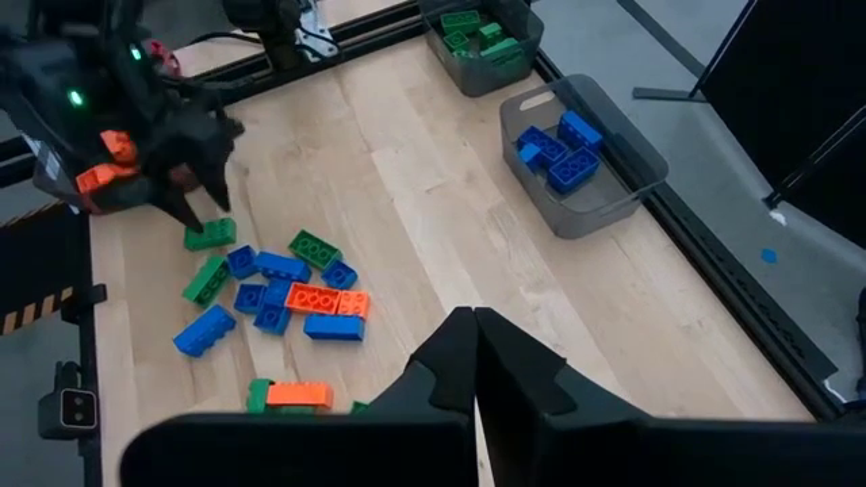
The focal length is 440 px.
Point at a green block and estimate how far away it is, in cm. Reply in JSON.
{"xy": [211, 277], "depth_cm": 54.9}
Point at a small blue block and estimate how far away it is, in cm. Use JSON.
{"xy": [251, 291], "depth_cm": 55.1}
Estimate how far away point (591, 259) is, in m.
0.55
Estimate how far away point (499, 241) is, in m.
0.57
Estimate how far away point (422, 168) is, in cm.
63.7
